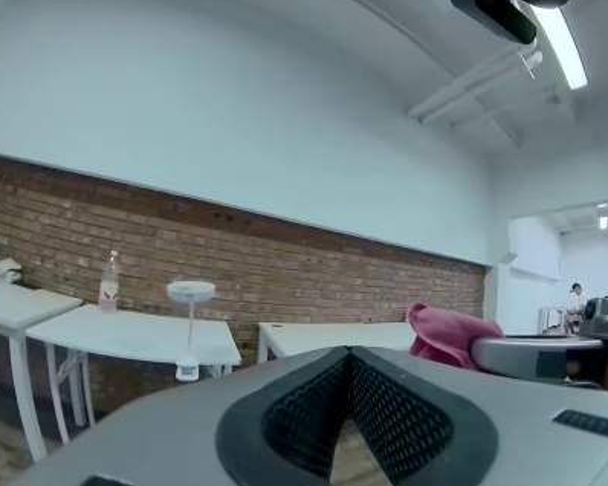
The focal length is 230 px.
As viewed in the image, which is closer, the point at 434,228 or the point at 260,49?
the point at 260,49

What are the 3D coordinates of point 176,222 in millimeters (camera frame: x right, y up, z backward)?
(-755, 119, -1313)

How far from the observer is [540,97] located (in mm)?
1424

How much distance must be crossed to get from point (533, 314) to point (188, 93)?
6221 mm

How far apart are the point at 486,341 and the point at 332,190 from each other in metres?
1.512

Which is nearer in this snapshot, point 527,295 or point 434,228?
point 434,228

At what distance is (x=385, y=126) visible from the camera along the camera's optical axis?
184.1 cm

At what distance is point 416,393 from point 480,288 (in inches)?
133.17

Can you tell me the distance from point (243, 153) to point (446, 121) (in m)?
2.447

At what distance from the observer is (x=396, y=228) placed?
5.848 ft

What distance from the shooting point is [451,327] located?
0.534 ft

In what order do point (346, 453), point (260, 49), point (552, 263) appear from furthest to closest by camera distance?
point (552, 263) > point (260, 49) > point (346, 453)

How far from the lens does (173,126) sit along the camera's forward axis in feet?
3.985

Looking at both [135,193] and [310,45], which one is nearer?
[135,193]

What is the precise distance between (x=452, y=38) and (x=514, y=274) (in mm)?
3483

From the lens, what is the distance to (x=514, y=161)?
7.587 feet

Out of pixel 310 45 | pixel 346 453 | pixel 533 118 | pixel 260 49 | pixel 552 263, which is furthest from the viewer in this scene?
pixel 552 263

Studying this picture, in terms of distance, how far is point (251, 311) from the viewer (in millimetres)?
1434

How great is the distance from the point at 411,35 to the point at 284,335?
2471mm

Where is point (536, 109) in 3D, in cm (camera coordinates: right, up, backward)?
(280.9, 170.6, -172.6)

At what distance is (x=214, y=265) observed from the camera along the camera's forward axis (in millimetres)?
1380

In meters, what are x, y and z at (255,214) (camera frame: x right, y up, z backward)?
(-0.313, 0.182, -1.499)

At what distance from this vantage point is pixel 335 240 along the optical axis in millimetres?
1708
